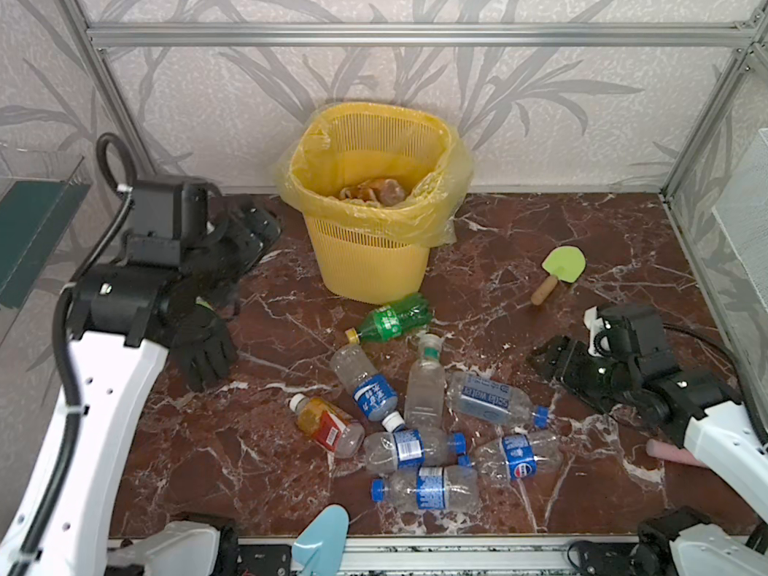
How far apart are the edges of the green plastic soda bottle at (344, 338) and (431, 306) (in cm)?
16.9
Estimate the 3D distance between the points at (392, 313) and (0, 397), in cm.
60.9
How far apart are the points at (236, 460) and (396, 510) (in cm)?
26.4
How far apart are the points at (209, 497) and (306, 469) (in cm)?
15.0
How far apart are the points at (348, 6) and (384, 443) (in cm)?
74.0
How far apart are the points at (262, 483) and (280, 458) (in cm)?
4.3
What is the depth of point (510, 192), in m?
1.256
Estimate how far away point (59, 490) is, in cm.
38.4
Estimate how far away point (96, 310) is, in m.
0.439
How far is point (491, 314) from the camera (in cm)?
103.8
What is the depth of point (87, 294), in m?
0.443
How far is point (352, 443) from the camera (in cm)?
84.0
